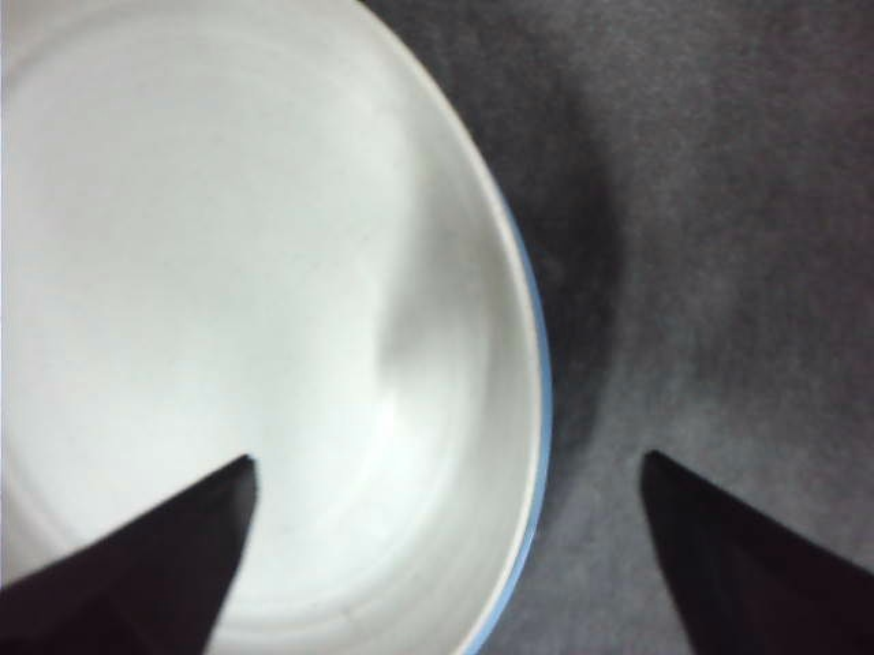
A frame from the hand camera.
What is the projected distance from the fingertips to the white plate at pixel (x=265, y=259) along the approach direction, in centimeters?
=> Something like 6.6 centimeters.
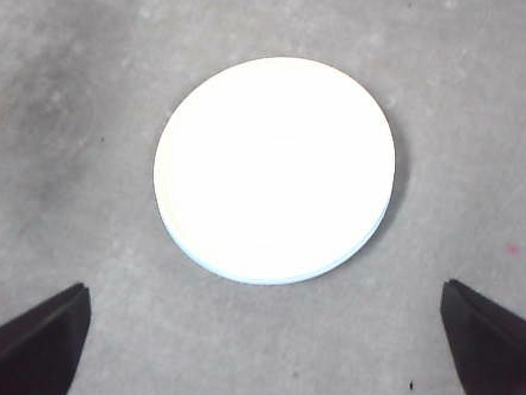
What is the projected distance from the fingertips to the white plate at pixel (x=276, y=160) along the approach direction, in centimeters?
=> Something like 34.4 centimeters.
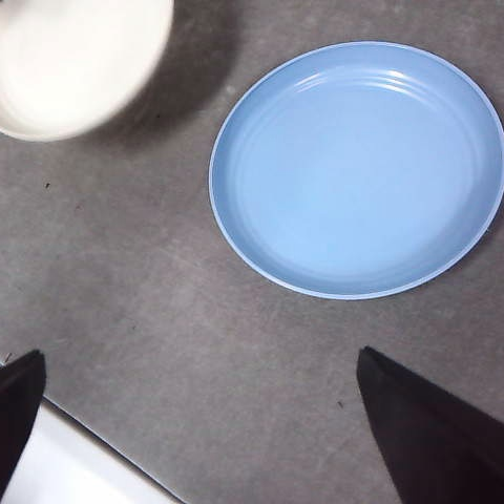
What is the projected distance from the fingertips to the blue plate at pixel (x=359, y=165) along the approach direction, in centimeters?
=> Something like 24.9 centimeters.
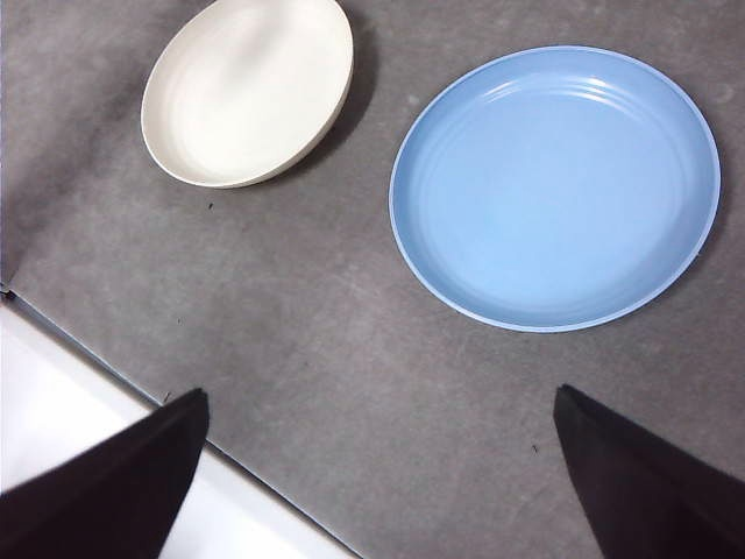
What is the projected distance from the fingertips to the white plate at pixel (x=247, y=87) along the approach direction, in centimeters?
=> Something like 39.2 centimeters.
